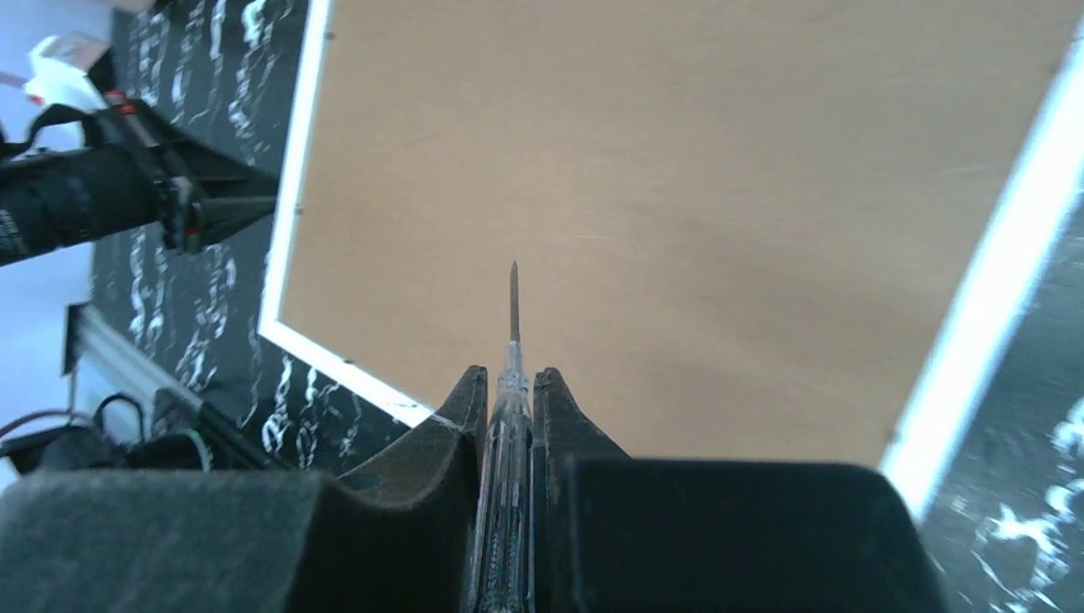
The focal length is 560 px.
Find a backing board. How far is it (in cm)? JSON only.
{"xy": [703, 192], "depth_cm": 26.8}
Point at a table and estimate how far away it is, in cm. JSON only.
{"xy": [217, 307], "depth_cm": 52.1}
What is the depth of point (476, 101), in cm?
33.1
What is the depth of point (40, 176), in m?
0.328
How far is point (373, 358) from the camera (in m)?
0.399
